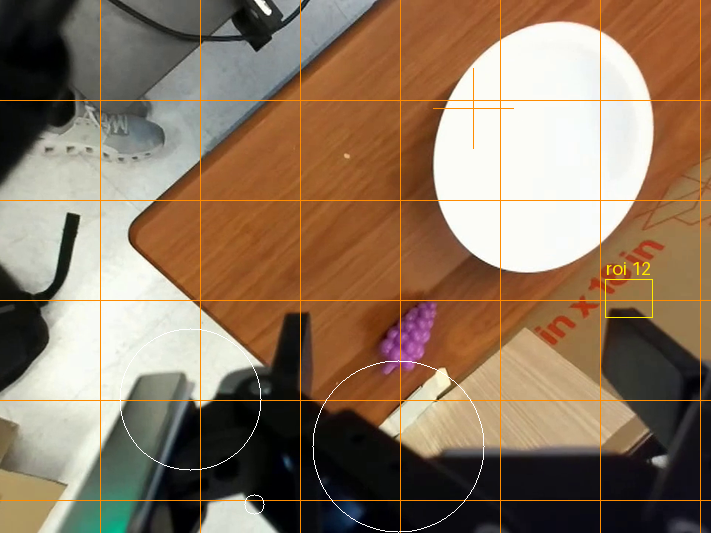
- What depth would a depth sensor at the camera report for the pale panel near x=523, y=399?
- 537 millimeters
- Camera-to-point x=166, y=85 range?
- 1069 millimeters
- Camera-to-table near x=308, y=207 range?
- 499 millimeters
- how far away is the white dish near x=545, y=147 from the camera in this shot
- 529 millimeters
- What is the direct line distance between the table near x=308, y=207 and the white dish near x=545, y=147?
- 239 millimeters
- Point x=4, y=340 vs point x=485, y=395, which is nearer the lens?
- point x=485, y=395
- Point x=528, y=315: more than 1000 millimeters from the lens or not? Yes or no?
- no
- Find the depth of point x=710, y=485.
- 76 millimeters
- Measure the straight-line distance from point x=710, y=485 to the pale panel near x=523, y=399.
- 486 millimeters
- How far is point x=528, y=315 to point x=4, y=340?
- 937 millimeters
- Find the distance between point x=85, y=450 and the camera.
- 1264 millimeters
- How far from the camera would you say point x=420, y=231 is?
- 535 millimeters
